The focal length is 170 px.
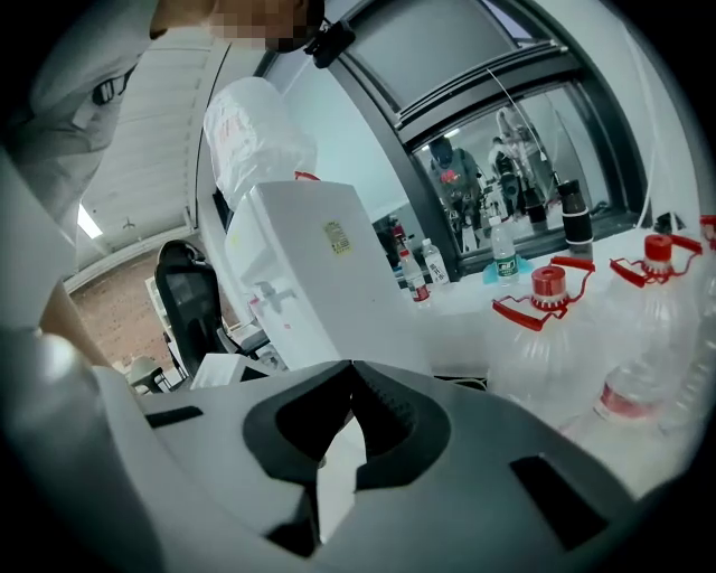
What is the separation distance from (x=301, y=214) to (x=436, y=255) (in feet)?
1.671

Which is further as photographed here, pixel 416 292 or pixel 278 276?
pixel 416 292

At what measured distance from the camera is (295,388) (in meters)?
0.065

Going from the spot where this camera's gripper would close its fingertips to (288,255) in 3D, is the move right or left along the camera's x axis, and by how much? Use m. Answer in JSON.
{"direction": "left", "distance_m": 0.092}

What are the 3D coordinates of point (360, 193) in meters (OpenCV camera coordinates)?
(0.027, -0.495, 0.882)

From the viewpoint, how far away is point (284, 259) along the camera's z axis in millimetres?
235

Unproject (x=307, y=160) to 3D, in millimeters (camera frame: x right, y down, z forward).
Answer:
(-113, -280, 334)

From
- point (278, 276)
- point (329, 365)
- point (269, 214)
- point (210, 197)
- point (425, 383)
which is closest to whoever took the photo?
point (425, 383)

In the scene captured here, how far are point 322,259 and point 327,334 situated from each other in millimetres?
124

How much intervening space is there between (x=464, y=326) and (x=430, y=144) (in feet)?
2.443

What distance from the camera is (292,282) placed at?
0.804 ft

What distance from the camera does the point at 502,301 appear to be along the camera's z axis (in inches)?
9.64

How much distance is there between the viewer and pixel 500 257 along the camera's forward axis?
15.10 inches

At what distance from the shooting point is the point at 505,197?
1.753 ft

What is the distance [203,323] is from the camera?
2.136 feet

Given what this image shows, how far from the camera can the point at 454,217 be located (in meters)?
0.685

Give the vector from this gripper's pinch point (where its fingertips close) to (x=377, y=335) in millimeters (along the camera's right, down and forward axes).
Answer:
(52, 60, 236)

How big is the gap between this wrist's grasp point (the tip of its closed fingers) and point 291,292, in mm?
182

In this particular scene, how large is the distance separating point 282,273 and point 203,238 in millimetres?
3690

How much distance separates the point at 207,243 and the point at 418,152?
3.360 metres

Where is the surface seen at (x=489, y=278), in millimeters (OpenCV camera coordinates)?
(493, -12, 528)

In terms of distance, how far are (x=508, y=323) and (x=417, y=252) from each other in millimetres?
743

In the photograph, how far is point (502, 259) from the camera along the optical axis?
1.241ft

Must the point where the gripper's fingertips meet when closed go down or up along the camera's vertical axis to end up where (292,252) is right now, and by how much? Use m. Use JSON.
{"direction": "up", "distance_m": 0.096}

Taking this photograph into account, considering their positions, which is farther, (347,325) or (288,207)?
(347,325)

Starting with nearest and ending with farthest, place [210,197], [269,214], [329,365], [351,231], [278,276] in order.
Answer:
[329,365], [269,214], [278,276], [351,231], [210,197]

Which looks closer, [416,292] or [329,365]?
[329,365]
